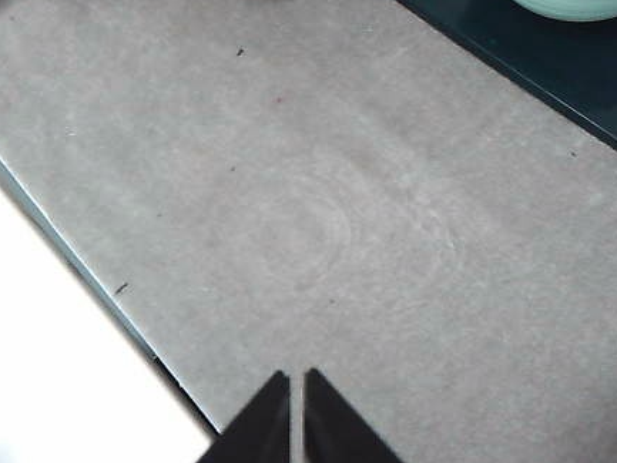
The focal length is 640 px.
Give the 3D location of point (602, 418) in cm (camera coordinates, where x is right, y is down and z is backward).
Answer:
(13.0, 8.3, -28.9)

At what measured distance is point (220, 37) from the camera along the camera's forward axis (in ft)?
1.305

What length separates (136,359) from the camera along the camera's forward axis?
33.7 cm

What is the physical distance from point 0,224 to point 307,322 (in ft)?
0.645

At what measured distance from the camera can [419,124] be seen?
35.3 cm

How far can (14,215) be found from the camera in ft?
1.250

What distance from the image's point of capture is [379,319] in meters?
0.322

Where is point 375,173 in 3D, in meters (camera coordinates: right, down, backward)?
(0.036, -0.032, -0.348)

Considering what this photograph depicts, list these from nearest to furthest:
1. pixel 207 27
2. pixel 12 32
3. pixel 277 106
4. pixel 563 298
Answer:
1. pixel 563 298
2. pixel 277 106
3. pixel 207 27
4. pixel 12 32

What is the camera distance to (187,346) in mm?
336

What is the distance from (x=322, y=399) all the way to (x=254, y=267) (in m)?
0.239

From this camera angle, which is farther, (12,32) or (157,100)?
(12,32)

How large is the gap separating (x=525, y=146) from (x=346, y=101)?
0.099 meters

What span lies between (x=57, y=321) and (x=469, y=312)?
221mm

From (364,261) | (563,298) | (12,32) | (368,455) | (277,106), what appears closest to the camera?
(368,455)

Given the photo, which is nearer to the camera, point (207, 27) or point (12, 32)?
point (207, 27)

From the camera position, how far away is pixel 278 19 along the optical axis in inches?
15.50

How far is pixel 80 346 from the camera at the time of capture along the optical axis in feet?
1.132

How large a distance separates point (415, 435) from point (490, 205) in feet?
0.395

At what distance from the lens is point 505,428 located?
295mm

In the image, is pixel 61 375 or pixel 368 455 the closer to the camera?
pixel 368 455

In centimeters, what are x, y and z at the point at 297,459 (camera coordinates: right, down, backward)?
(-0.5, 10.9, -30.7)

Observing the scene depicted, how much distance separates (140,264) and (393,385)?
153 millimetres
